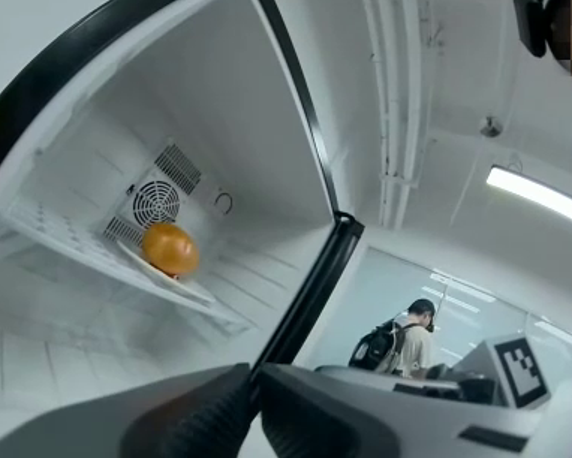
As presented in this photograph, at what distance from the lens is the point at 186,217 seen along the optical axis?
1.282ft

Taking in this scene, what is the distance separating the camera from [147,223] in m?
0.32

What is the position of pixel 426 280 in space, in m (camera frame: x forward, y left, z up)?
(2.809, -1.911, -0.657)

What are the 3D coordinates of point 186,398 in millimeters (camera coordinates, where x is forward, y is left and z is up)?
(58, 32, -57)

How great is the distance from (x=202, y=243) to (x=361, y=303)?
282.1 cm

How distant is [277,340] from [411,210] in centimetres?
327.5

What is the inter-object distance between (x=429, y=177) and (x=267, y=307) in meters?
3.14

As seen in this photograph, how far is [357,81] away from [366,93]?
184 mm

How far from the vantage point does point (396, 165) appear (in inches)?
87.26

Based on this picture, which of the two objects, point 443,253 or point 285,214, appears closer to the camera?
point 285,214

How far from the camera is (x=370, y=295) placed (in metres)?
2.86

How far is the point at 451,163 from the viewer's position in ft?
8.12

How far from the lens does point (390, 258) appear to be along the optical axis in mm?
3047

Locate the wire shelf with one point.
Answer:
(65, 243)

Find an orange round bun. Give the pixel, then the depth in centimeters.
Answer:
(171, 249), 26.3 centimeters

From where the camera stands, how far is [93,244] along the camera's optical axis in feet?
0.58

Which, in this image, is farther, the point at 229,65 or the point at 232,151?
the point at 232,151

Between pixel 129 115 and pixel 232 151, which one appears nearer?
pixel 129 115

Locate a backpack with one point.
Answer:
[396,340]

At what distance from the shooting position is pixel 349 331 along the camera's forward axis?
266.3 cm
